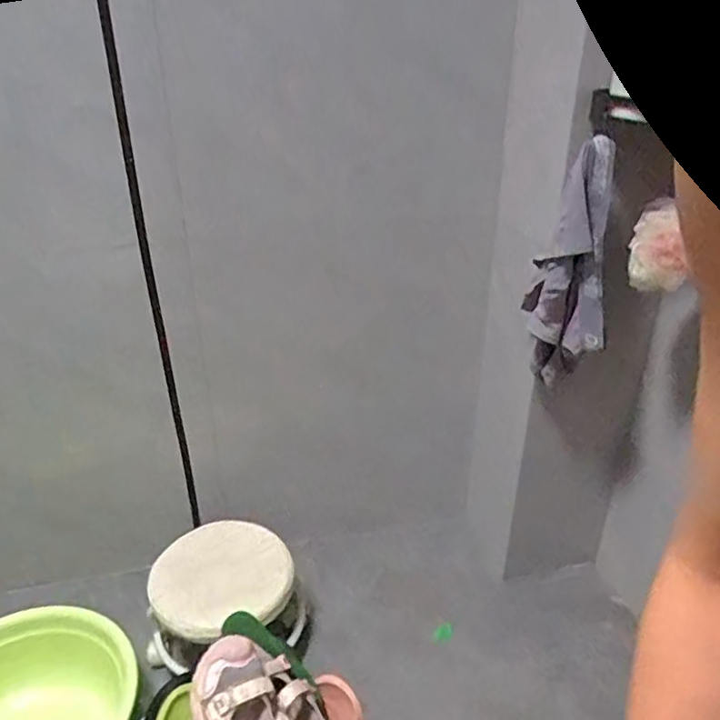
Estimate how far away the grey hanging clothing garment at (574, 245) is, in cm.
99.3
